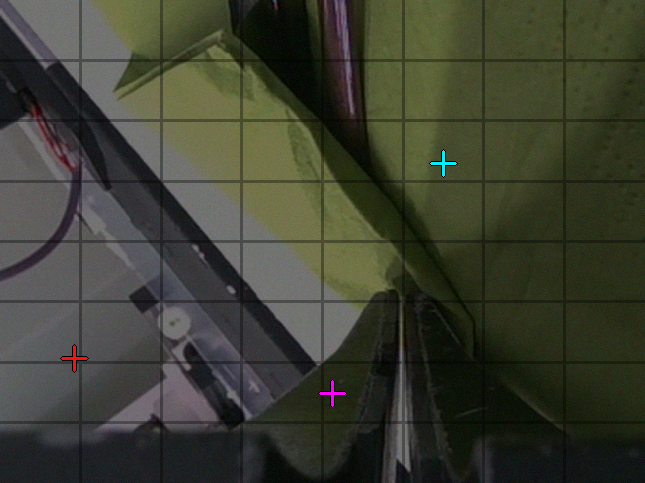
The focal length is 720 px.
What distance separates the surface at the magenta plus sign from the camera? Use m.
approximately 0.092 m

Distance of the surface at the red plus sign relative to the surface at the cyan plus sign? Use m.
approximately 2.037 m

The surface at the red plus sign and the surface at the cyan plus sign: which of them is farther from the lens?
the surface at the red plus sign

